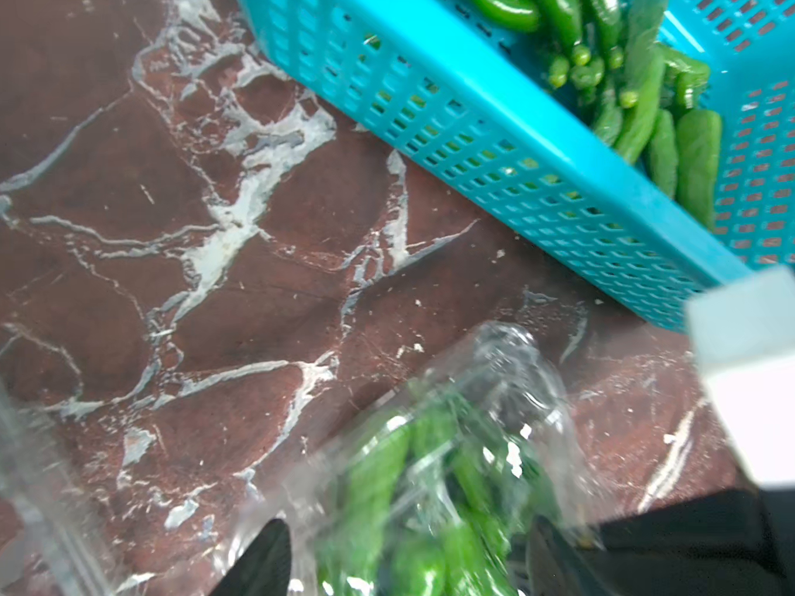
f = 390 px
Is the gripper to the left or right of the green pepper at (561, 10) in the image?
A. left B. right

A. left

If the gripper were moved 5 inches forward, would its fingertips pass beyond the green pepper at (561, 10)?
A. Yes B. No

B. No

